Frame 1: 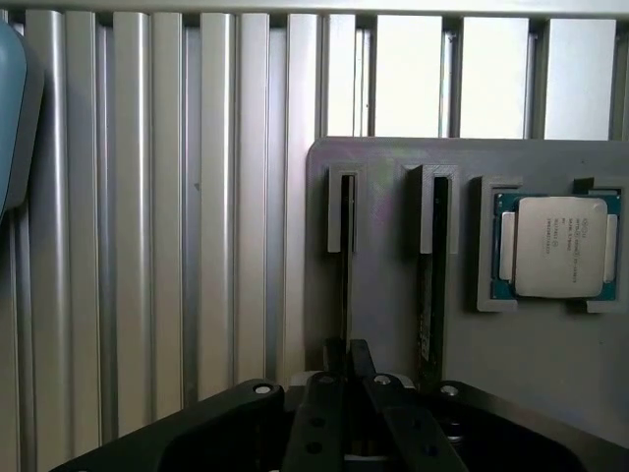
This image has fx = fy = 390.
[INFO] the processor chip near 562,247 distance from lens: 16 cm
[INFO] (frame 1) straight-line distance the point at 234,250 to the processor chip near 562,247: 14 cm
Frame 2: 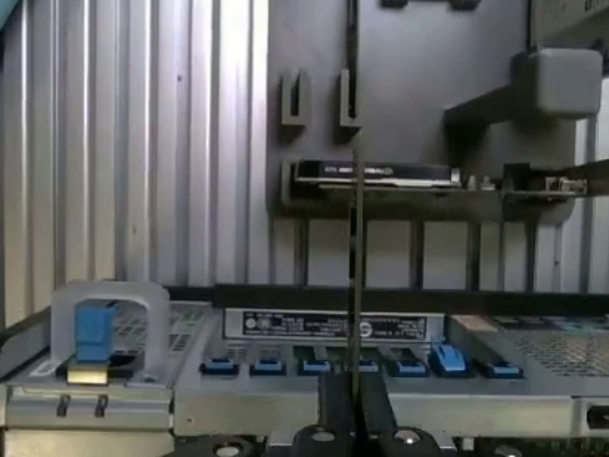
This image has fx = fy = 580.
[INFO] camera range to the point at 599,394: 23 cm
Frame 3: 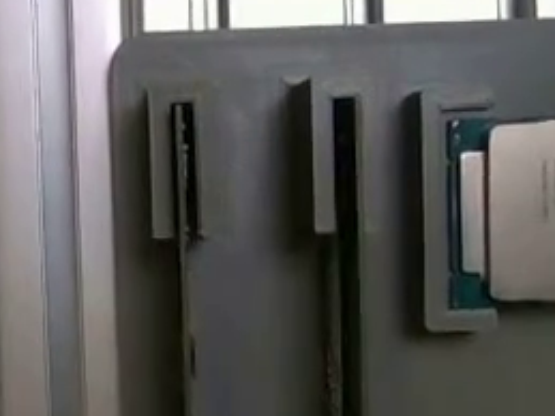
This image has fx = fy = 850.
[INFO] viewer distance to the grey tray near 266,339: 21 cm
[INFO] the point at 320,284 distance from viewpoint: 22 cm
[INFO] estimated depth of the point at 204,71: 21 cm
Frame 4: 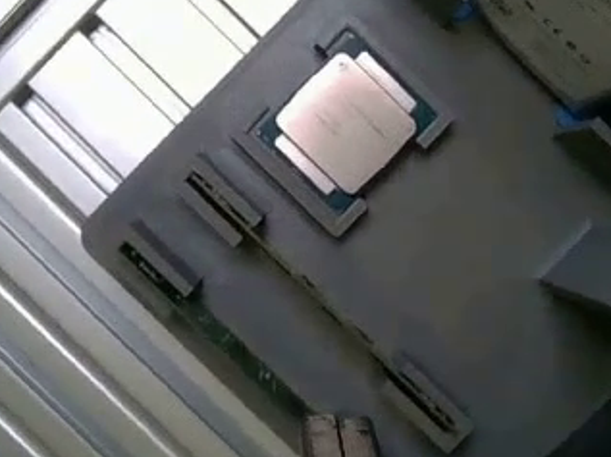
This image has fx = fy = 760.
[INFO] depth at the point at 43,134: 30 cm
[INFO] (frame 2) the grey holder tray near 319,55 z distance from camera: 38 cm
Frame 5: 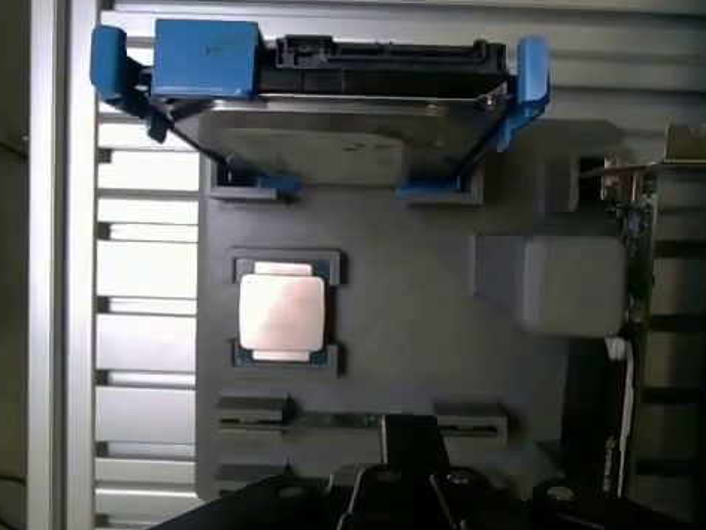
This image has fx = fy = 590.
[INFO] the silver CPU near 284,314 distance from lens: 29 cm
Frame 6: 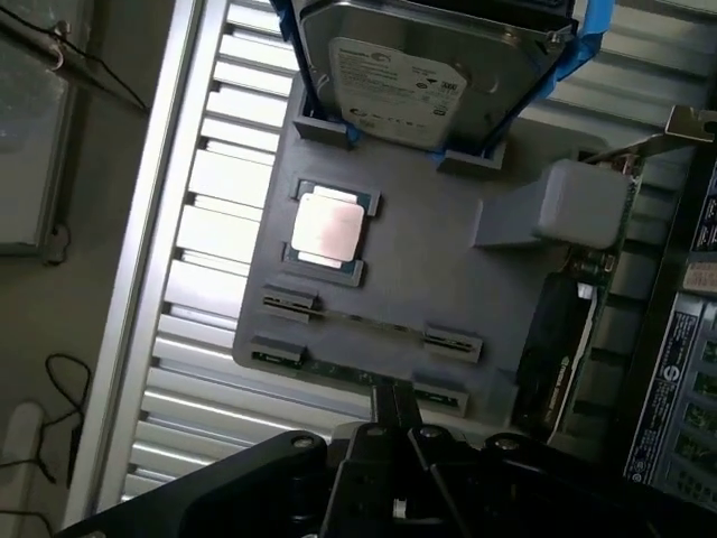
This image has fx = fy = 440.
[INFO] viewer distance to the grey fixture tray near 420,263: 30 cm
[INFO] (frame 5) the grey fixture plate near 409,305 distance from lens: 30 cm
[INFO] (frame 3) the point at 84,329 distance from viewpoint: 21 cm
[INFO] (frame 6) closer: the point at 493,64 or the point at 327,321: the point at 493,64
